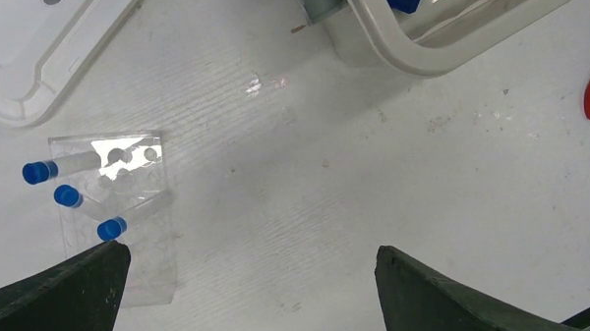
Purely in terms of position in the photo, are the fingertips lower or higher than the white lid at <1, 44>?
lower
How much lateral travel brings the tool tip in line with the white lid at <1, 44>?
196mm to the left
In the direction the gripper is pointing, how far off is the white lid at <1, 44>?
211mm
